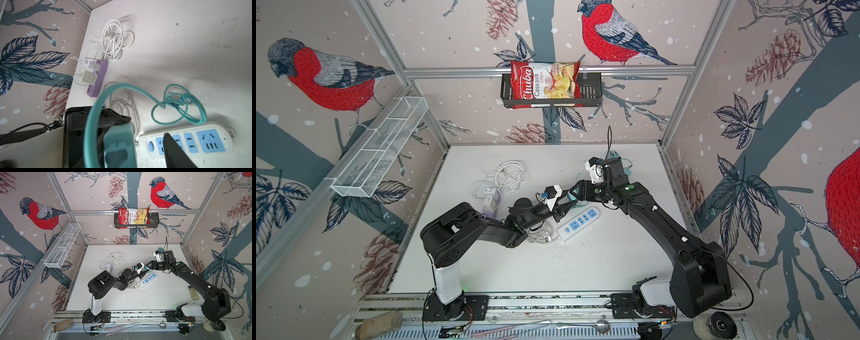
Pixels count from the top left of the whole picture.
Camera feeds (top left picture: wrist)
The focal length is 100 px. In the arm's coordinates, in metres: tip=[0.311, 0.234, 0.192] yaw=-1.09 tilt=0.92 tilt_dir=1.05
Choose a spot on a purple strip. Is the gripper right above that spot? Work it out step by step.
Purple strip: at (97, 79)
Where the gripper would land: (134, 137)
Gap right in the picture ≈ -0.303 m
Gap up in the picture ≈ 0.151 m
Picture right, in the arm's axes = (cos(yaw), sin(yaw)) = (cos(-1.09), sin(-1.09)) = (0.462, -0.887)
Picture up, in the arm's axes = (-sin(yaw), cos(yaw)) = (0.887, 0.462)
Move = gap right * picture right + gap up * picture up = -0.303 * (0.462, -0.887) + 0.151 * (0.887, 0.462) = (-0.006, 0.339) m
Goal = tip + move = (0.311, 0.234) + (-0.006, 0.339) = (0.305, 0.573) m
Length of the move = sqrt((-0.006)^2 + 0.339^2) = 0.339 m
Lined up (within 0.02 m)? 0.339 >= 0.02, so no
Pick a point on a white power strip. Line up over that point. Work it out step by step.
White power strip: at (189, 140)
Where the gripper would land: (134, 137)
Gap right in the picture ≈ 0.029 m
Gap up in the picture ≈ -0.032 m
Picture right, in the arm's axes = (cos(yaw), sin(yaw)) = (cos(-1.09), sin(-1.09)) = (0.462, -0.887)
Picture up, in the arm's axes = (-sin(yaw), cos(yaw)) = (0.887, 0.462)
Move = gap right * picture right + gap up * picture up = 0.029 * (0.462, -0.887) + (-0.032) * (0.887, 0.462) = (-0.015, -0.041) m
Goal = tip + move = (0.311, 0.234) + (-0.015, -0.041) = (0.296, 0.193) m
Length of the move = sqrt((-0.015)^2 + (-0.041)^2) = 0.044 m
Lined up already (within 0.02 m)? 0.044 >= 0.02, so no
